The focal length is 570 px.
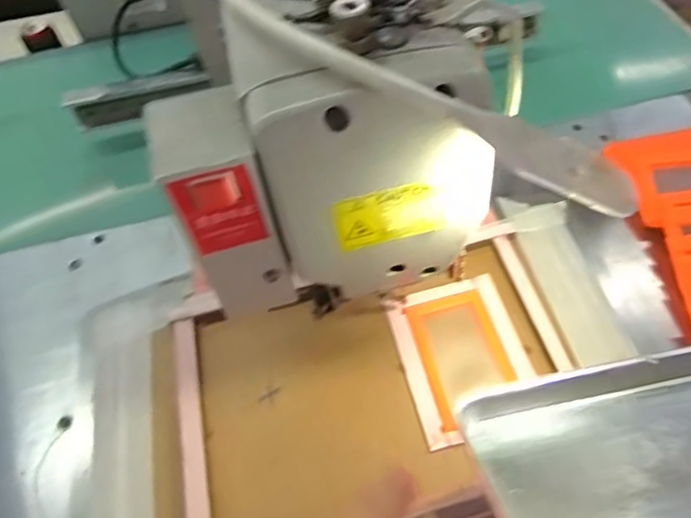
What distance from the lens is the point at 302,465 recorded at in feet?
1.341

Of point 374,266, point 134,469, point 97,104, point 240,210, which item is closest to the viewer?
point 240,210

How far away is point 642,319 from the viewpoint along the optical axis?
0.434 m

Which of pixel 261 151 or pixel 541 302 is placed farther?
pixel 541 302

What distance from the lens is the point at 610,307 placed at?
1.460 ft

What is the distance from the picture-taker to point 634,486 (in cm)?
27.2

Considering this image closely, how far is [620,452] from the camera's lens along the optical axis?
0.960ft

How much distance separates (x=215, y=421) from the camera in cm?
42.6

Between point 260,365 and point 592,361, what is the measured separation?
9.95 inches

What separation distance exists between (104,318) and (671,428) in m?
0.414

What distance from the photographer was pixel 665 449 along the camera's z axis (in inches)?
11.50

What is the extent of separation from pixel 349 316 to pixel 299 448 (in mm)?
107

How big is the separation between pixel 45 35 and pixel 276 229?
2.135ft

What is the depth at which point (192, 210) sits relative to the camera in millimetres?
265

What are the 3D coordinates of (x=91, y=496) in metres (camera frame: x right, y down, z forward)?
(-0.168, 0.157, 0.407)

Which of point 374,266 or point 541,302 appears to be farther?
point 541,302

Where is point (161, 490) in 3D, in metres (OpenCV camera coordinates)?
(-0.124, 0.156, 0.411)

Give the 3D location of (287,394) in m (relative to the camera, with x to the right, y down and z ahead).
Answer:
(-0.042, 0.101, 0.437)

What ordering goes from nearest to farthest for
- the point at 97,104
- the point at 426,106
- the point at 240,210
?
the point at 426,106
the point at 240,210
the point at 97,104

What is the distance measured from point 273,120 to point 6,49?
90.2cm

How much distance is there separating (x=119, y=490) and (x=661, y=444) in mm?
343

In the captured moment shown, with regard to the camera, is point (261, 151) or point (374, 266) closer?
point (261, 151)

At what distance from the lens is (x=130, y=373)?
456 millimetres
